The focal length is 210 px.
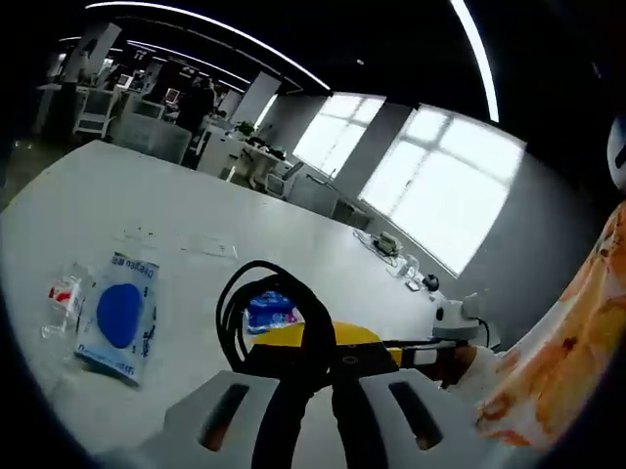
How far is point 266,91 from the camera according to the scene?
467.1 cm

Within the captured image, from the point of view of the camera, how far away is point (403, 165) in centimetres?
249.8

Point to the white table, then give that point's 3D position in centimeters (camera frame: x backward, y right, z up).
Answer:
(176, 210), at (-50.2, -42.0, 6.4)

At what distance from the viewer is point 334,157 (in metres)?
3.458

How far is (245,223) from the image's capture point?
69.0cm

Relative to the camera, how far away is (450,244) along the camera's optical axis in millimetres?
1904

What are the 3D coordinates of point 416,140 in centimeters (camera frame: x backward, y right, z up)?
(-240.4, 132.6, 126.1)

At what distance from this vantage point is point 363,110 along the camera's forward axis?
10.510ft

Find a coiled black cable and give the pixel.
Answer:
(317, 327)

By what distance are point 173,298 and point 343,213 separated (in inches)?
85.56

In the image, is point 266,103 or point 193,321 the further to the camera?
point 266,103

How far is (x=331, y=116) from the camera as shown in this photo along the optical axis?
378.6 centimetres

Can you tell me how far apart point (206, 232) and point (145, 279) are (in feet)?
0.917

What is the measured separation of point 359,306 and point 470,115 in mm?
2685

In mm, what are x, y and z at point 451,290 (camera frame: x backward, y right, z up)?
(-1755, 1362, -601)

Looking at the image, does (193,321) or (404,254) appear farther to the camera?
(404,254)

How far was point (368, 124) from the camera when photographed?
3012 mm

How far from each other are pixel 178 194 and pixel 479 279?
93.31 inches

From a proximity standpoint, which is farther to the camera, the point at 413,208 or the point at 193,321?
the point at 413,208
